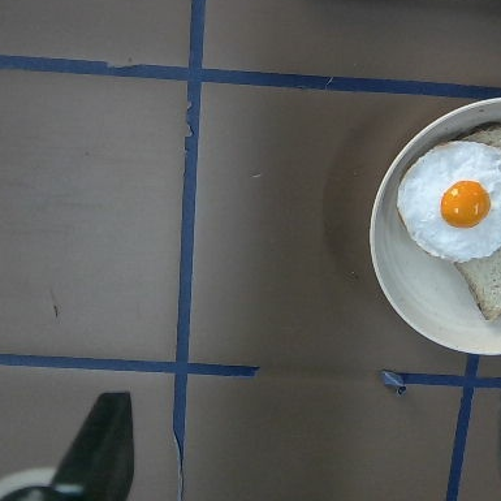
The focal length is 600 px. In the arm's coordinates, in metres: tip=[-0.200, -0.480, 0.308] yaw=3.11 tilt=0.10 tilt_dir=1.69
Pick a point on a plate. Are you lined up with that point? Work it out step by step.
Plate: pixel (426, 289)
Spot straight below the gripper: (273, 180)
Gap right in the picture ≈ 0.122 m
Gap up in the picture ≈ -0.088 m
Picture right, in the arm's axes = (cos(yaw), sin(yaw)) = (cos(3.11), sin(3.11)) = (-1.000, 0.032)
Picture up, in the arm's axes = (-sin(yaw), cos(yaw)) = (-0.032, -1.000)
Move = gap right × picture right + gap up × picture up = 0.122 × (-1.000, 0.032) + (-0.088) × (-0.032, -1.000) = (-0.119, 0.092) m
Goal = tip + move = (-0.200, -0.480) + (-0.119, 0.092) = (-0.319, -0.388) m
Length of the move = √((-0.119)² + 0.092²) = 0.150 m
Lined up (within 0.02 m)? 0.150 ≥ 0.02, so no
